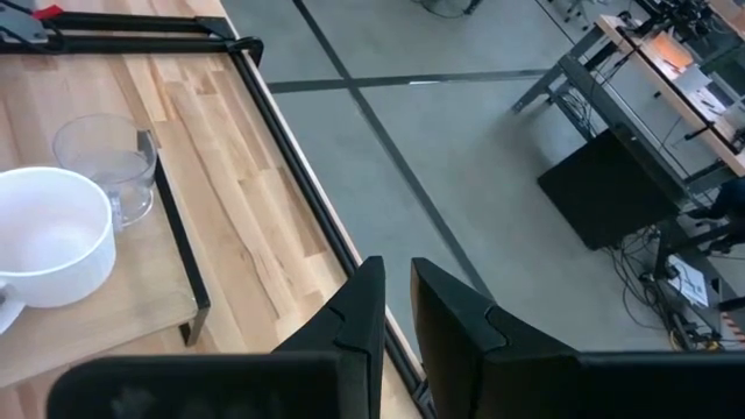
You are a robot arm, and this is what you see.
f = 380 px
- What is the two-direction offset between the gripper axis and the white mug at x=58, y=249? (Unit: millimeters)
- left 256 mm / down 80 mm
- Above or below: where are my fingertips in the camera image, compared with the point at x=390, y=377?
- above
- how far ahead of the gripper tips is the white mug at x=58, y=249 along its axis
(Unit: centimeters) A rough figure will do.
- 17 cm
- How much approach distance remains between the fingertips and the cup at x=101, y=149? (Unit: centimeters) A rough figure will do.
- 25 cm
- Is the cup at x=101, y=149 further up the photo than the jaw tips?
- yes
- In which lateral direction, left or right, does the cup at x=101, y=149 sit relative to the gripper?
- left
